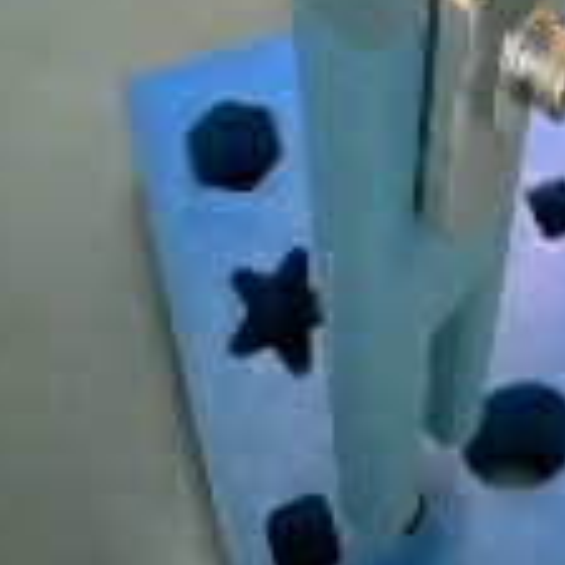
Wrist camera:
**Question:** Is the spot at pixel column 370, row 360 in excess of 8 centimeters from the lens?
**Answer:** Yes

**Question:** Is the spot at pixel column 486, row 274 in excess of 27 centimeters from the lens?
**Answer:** No

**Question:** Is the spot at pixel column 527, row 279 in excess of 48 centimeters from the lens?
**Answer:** No

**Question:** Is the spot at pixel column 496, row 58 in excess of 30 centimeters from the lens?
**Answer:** No

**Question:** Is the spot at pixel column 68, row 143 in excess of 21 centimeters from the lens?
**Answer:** Yes

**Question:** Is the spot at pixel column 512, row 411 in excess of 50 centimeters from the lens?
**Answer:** No

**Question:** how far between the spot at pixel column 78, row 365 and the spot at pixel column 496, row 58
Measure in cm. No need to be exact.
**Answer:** 28 centimeters

